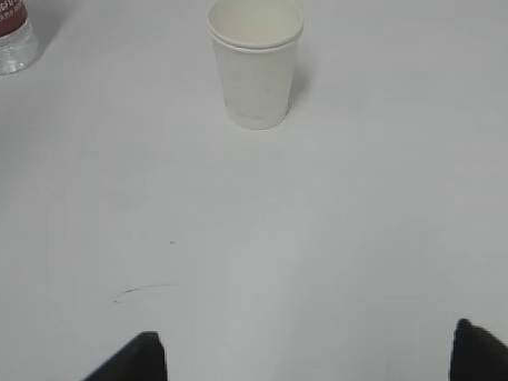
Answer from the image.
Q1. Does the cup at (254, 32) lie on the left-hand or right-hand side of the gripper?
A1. left

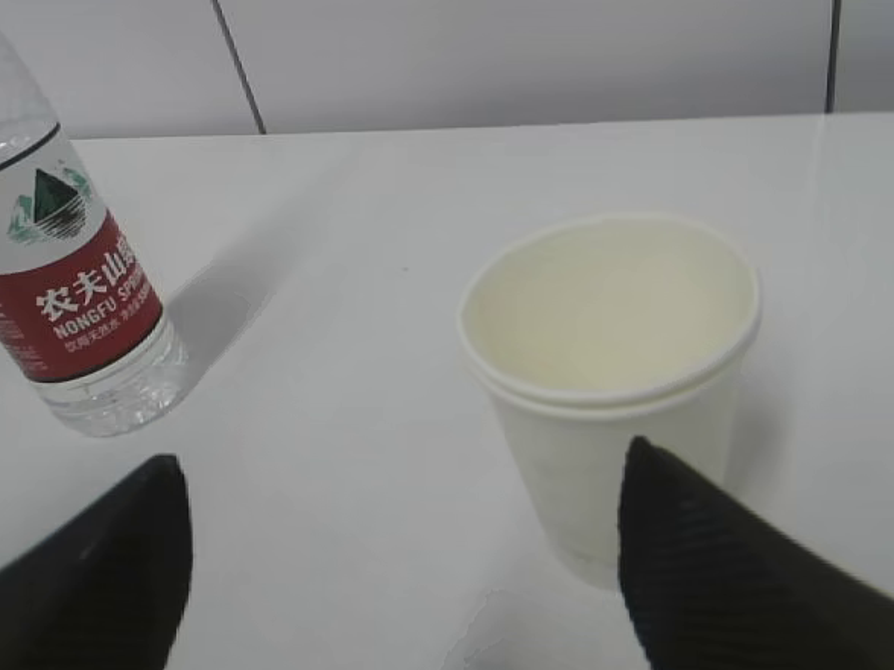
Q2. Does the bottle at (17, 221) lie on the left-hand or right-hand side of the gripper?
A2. left

